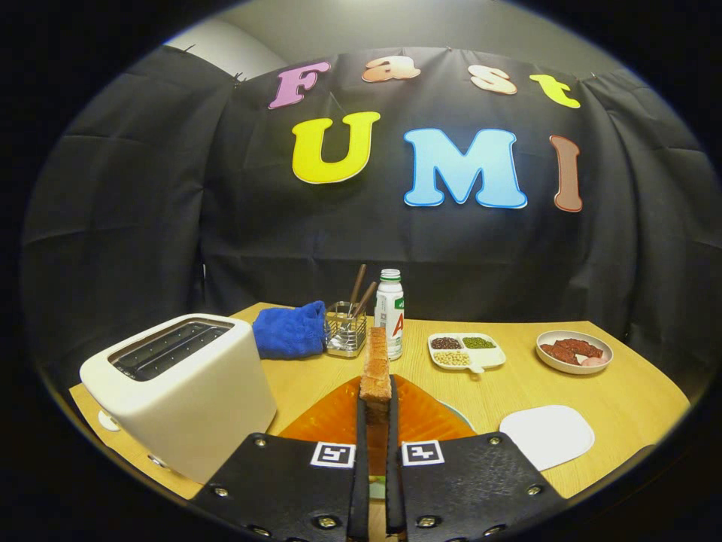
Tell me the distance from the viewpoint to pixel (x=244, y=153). ~785 millimeters
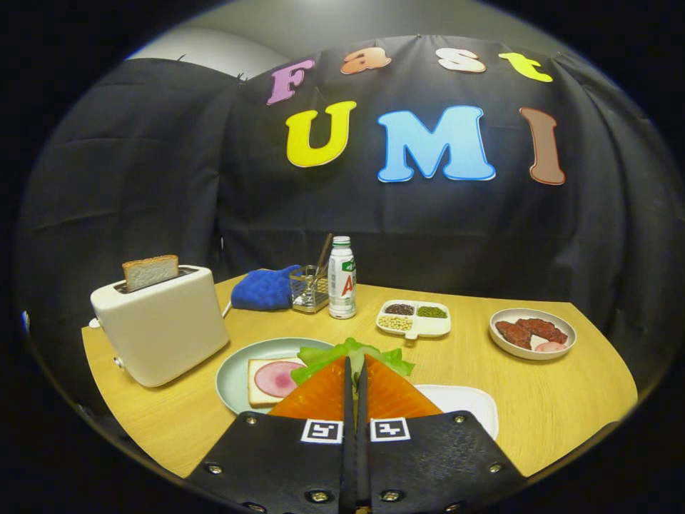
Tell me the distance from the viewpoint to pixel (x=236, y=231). ~1002 millimeters
